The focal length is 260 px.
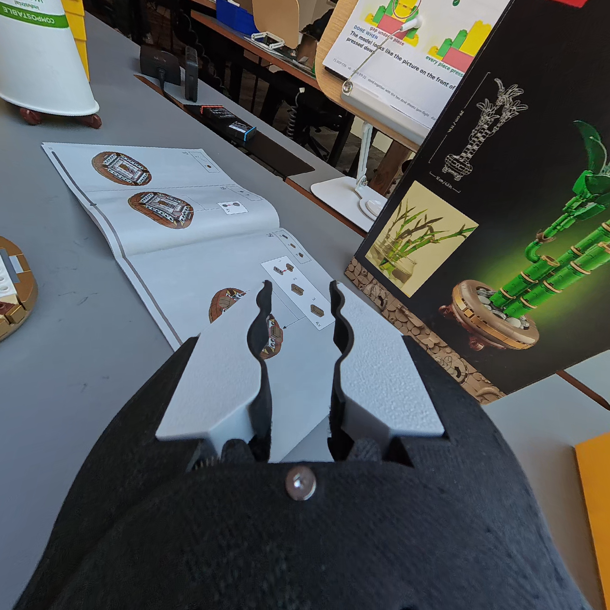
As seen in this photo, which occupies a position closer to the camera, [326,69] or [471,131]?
[471,131]

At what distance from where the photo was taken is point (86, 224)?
0.723ft

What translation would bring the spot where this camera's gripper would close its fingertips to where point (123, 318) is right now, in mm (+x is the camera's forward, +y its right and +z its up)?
(26, -125, -23)

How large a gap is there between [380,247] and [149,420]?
9.52 inches

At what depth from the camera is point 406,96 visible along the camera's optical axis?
291 mm

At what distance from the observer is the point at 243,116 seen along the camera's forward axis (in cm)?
54.6

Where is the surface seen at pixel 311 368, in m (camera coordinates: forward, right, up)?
(0.205, 0.005, -0.051)

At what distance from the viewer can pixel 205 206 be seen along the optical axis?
0.866ft

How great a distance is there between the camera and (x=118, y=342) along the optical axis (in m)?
0.167

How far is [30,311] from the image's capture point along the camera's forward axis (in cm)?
15.5

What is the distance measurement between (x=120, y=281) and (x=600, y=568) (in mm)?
400

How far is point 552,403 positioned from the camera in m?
0.281

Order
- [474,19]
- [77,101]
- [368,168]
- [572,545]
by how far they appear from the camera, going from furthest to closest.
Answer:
[368,168], [77,101], [474,19], [572,545]

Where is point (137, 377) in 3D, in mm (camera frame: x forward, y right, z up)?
(158, -104, -45)

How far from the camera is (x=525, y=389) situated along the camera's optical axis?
11.01 inches

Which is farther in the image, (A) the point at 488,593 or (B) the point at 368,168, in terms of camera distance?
(B) the point at 368,168

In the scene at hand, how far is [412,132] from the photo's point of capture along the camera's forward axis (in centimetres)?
28.7

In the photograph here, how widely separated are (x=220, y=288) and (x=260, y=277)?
0.138ft

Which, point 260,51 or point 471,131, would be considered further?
point 260,51

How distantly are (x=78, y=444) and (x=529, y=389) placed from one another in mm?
392

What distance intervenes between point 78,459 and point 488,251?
0.287 metres

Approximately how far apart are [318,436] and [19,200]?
1.001ft

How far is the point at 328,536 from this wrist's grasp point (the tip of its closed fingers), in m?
0.122

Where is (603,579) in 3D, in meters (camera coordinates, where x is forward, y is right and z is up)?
(0.172, 0.201, -0.185)

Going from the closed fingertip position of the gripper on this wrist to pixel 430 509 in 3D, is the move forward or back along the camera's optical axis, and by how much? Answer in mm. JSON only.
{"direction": "back", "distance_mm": 107}

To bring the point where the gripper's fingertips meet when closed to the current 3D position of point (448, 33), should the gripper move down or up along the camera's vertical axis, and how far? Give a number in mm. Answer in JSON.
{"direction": "up", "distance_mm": 272}

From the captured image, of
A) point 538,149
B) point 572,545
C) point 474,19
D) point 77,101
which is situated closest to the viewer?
point 538,149
